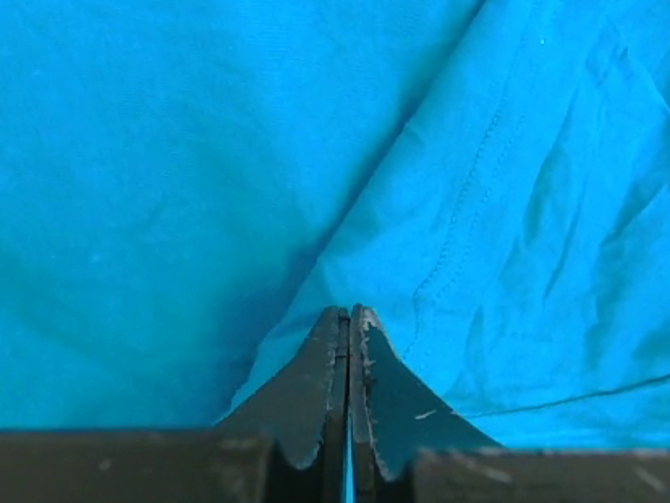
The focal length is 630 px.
camera-to-point (33, 97) distance (cm): 14.8
point (25, 405) camera distance (cm): 14.7
point (26, 101) depth (cm): 14.7
